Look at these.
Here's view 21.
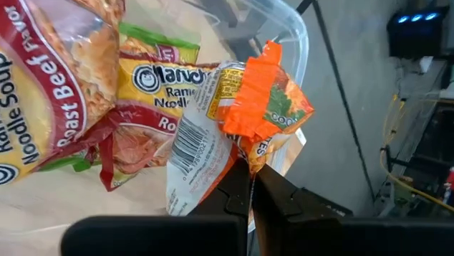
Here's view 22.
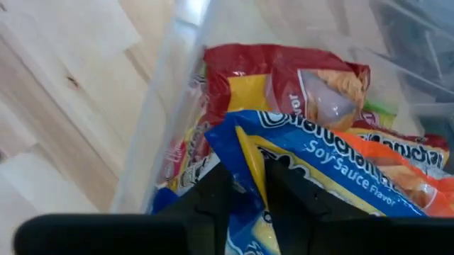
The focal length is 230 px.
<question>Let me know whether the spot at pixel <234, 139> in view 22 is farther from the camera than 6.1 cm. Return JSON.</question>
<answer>{"result": true}</answer>
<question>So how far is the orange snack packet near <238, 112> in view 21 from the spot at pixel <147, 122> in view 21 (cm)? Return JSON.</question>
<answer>{"result_cm": 11.8}</answer>
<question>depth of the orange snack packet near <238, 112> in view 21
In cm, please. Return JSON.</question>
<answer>{"result_cm": 9.5}</answer>
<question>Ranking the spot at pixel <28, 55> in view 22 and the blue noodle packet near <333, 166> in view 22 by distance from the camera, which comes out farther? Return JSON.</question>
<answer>{"result": "spot at pixel <28, 55> in view 22"}</answer>
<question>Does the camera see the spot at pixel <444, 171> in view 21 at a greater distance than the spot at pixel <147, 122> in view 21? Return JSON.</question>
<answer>{"result": true}</answer>
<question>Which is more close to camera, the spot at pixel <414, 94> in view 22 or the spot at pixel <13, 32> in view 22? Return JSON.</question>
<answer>{"result": "spot at pixel <13, 32> in view 22"}</answer>
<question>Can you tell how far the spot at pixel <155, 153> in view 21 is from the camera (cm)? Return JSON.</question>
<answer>{"result_cm": 20.2}</answer>
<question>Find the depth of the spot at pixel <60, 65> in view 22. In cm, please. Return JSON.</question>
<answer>{"result_cm": 20.4}</answer>
